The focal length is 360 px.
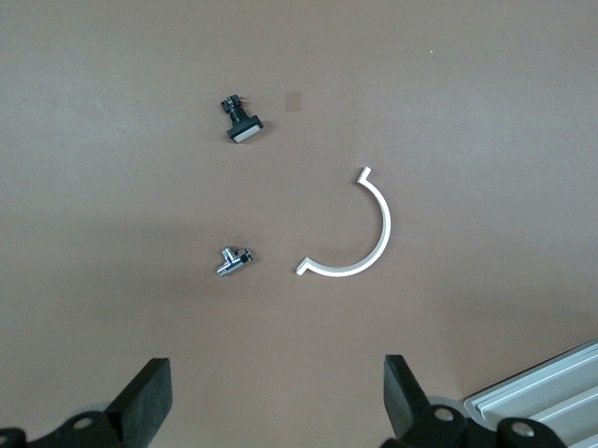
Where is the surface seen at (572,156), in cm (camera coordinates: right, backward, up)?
(41.4, -54.9, 11.0)

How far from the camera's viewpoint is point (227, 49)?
53.6 centimetres

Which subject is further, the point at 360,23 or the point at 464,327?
the point at 464,327

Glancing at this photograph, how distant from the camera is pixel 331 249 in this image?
579 millimetres

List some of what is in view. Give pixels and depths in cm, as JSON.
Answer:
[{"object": "white C-shaped strip", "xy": [384, 225], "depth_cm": 56.2}, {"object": "pale cap", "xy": [242, 119], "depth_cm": 53.2}]

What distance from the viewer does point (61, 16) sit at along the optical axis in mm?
533

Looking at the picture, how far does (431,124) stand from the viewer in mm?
547

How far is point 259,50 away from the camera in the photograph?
0.535 meters

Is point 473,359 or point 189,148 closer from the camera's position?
point 189,148

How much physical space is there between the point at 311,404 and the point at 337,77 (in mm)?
538

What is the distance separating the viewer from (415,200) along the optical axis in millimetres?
565

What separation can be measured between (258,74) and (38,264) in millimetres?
473

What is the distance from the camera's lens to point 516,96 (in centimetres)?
53.8

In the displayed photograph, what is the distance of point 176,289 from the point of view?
0.594 m

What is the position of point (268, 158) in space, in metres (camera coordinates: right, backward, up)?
(-0.051, -0.559, 0.108)

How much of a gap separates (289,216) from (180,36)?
0.313 metres

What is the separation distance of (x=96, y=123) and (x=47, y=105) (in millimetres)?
80

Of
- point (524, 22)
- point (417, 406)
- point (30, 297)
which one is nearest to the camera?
point (417, 406)
